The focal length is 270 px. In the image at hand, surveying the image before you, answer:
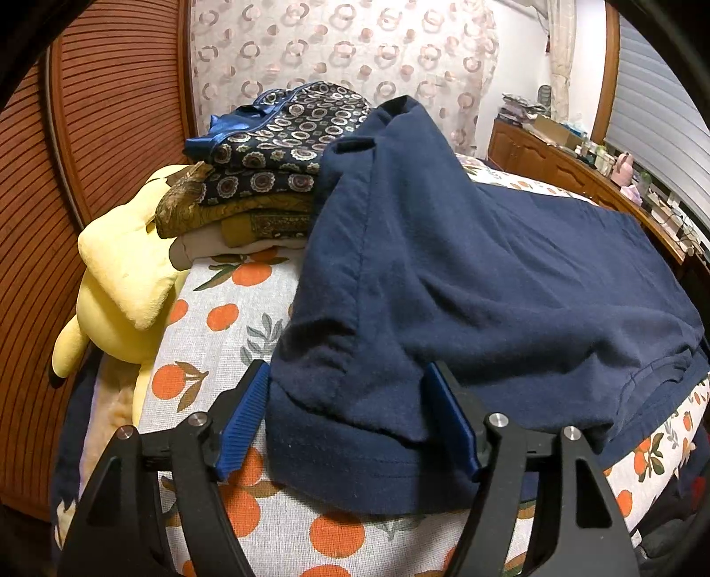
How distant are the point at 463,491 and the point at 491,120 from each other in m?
2.382

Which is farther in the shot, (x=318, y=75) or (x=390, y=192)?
(x=318, y=75)

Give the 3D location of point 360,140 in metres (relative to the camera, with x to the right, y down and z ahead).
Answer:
(0.008, -0.102, 0.155)

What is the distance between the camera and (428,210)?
0.136 m

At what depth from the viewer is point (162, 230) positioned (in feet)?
0.520

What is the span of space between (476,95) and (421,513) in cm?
227.4

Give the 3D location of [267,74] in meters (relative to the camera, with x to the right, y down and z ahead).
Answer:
(-0.527, -1.479, 1.291)

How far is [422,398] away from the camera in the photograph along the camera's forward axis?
0.322 ft

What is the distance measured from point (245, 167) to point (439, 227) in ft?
0.383

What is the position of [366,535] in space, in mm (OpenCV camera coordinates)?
(7, 87, 73)

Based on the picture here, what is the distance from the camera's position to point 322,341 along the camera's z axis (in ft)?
0.346

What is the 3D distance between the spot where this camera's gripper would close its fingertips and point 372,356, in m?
0.033

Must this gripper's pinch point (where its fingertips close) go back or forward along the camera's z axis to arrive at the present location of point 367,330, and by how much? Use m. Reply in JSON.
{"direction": "back", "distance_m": 0.025}

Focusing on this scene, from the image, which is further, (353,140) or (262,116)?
(262,116)

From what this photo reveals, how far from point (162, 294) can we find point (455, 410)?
1.047 ft

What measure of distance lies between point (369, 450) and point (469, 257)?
103 millimetres

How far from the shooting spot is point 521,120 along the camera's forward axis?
53.28 inches

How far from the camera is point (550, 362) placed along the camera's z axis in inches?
4.24

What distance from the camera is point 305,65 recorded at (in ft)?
4.211

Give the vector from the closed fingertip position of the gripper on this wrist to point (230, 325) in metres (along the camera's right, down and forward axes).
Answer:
(-0.061, -0.021, 0.003)

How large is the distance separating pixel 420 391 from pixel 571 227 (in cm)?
30.5

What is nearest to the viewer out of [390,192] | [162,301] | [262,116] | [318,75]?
[390,192]

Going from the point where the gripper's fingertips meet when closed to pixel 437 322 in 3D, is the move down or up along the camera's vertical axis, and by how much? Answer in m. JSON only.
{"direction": "up", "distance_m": 0.025}

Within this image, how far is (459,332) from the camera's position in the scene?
111 millimetres

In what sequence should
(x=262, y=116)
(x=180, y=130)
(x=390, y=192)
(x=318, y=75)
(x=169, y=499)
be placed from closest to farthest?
(x=169, y=499), (x=390, y=192), (x=262, y=116), (x=180, y=130), (x=318, y=75)

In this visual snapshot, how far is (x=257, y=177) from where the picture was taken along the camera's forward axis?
0.468 ft

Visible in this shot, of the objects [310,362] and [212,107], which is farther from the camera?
[212,107]
